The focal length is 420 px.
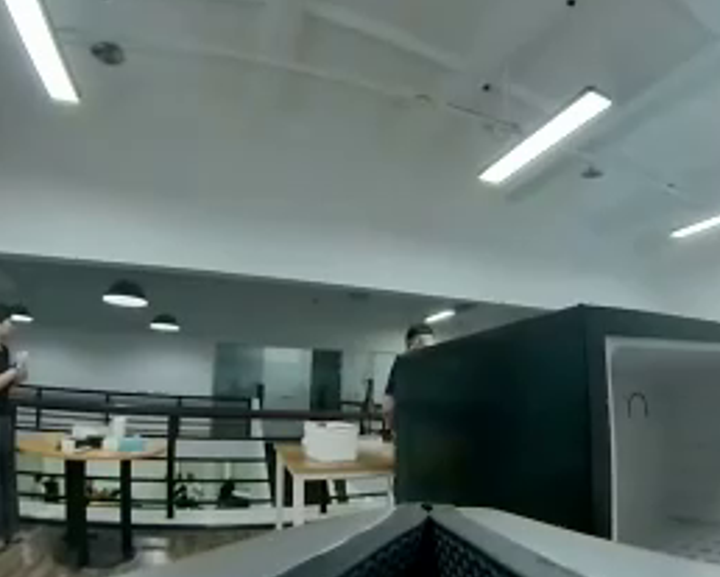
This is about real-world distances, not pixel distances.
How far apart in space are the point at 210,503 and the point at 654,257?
20.445 ft

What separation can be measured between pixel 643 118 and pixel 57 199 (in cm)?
508.2

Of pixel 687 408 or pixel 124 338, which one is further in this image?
pixel 124 338

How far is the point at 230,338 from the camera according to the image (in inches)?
184.60

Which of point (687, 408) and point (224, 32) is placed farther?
point (224, 32)

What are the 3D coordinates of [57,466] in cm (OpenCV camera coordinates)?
(-270.0, 152.8, 319.4)

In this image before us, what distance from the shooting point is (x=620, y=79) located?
280.7 cm

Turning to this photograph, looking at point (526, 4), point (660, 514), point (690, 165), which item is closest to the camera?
point (660, 514)

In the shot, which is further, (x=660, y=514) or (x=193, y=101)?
(x=193, y=101)

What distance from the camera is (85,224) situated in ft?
10.587

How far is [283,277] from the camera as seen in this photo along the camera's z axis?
3631 mm

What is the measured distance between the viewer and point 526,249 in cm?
443.5

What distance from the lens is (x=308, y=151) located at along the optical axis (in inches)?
152.76

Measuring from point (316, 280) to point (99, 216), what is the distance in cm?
192.3

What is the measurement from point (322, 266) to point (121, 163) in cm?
197.8

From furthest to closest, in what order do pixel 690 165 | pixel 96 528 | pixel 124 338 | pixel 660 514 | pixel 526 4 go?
pixel 124 338, pixel 690 165, pixel 96 528, pixel 526 4, pixel 660 514

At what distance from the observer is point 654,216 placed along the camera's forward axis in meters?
4.413

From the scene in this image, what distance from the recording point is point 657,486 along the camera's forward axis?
19.67 inches

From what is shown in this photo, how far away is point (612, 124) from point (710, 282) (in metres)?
2.698

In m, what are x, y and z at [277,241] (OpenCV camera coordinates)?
(-0.721, -0.413, 3.668)

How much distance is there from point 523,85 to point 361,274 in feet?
7.128

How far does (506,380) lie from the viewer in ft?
1.101

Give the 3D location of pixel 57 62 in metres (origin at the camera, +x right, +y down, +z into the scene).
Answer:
(-1.753, -1.275, 2.024)
